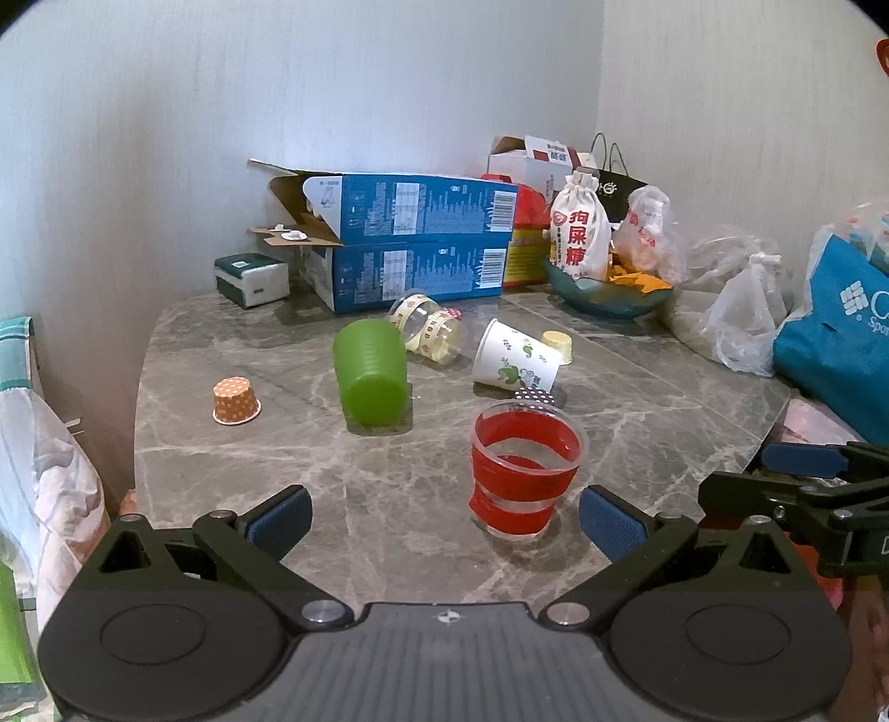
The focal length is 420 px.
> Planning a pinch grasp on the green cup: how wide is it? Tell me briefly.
Approximately 6 centimetres.
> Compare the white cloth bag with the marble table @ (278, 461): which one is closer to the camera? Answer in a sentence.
Pretty sure it's the marble table.
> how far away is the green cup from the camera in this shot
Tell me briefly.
Close to 34 centimetres.
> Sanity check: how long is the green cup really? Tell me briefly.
About 11 centimetres, I think.
